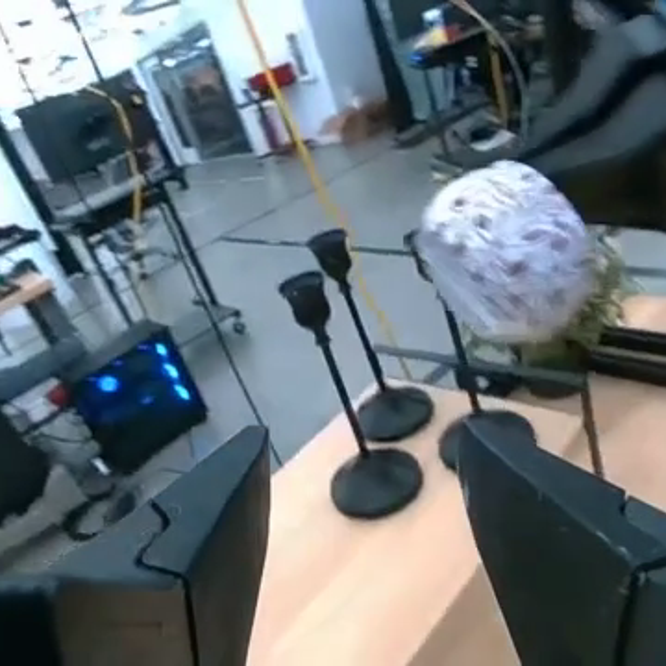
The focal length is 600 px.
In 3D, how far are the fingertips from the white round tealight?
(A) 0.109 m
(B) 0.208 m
A
